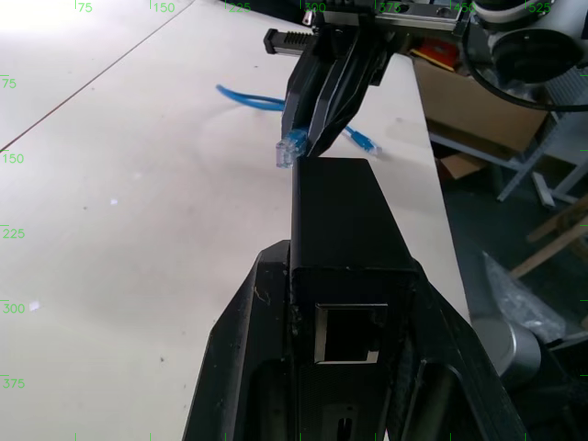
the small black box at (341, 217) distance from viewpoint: 79 mm
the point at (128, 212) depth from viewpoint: 272 mm
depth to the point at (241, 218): 292 mm
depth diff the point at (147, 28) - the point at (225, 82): 71 mm
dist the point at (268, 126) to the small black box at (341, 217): 334 mm
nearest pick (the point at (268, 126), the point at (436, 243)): The point at (436, 243)
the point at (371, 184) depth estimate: 92 mm
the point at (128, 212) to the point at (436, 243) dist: 261 mm
